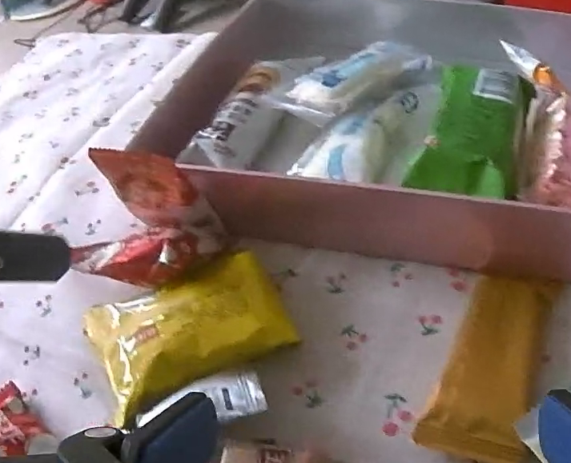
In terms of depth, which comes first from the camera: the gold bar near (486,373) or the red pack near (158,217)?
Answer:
Pretty sure it's the gold bar.
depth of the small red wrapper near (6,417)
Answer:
Estimated at 9.1 inches.
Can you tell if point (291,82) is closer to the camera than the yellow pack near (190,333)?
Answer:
No.
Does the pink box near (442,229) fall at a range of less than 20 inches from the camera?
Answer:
Yes.
